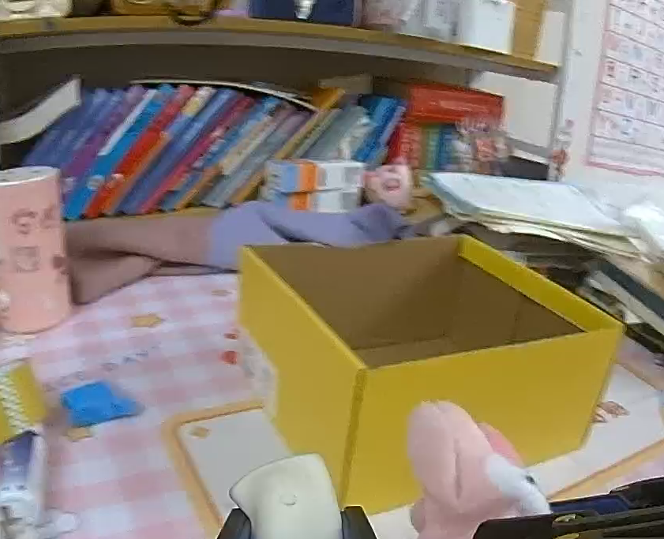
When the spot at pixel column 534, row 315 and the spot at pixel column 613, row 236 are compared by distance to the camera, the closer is the spot at pixel column 534, row 315.
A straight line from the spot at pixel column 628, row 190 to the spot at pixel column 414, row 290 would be 1.26 metres long.
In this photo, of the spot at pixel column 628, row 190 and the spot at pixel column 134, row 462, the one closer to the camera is the spot at pixel column 134, row 462.
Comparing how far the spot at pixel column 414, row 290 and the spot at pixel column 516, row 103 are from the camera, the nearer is the spot at pixel column 414, row 290.
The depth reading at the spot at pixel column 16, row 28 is 0.62 metres.
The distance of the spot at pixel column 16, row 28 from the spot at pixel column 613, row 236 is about 0.86 metres.
